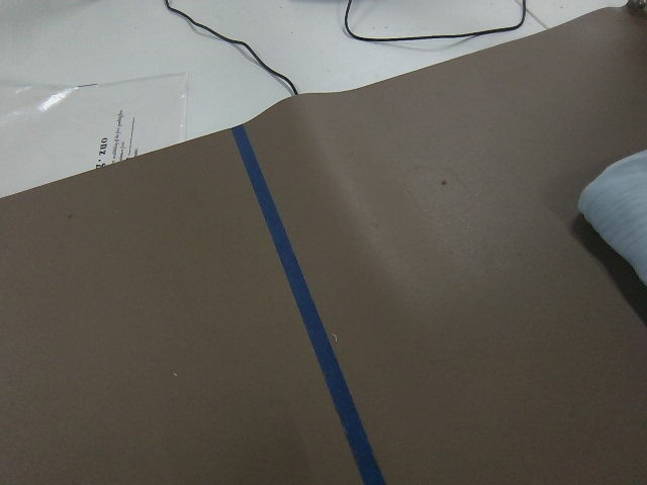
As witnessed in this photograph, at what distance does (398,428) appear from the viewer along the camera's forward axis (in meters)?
0.245

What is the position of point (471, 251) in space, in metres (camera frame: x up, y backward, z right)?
(-0.004, -0.298, 0.094)

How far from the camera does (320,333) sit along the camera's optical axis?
10.84 inches

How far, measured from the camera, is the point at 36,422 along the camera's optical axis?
26.1 cm

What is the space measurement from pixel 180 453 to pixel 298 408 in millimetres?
66

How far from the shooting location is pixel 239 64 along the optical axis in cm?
58.3

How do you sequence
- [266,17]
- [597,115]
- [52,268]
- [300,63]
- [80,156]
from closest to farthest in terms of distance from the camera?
[52,268], [597,115], [80,156], [300,63], [266,17]

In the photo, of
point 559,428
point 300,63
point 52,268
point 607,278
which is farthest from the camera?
point 300,63

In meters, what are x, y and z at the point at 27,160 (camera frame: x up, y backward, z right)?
(0.093, -0.512, -0.324)

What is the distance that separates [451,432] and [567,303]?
104 mm

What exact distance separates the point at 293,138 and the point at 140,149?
23.6cm

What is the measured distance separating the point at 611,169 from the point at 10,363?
0.389 m

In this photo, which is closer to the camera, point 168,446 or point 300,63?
point 168,446

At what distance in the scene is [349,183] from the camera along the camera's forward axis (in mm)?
334

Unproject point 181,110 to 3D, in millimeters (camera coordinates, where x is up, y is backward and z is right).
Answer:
(156, -544, -165)

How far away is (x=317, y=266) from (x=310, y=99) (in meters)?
0.153

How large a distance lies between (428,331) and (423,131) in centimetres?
16.0

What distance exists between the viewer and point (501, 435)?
23.9 cm

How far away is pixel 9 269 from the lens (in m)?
0.318

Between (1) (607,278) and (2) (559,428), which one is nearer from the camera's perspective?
(2) (559,428)

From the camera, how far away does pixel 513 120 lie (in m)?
0.355

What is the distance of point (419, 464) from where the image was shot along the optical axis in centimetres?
23.5

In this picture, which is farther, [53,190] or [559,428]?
[53,190]
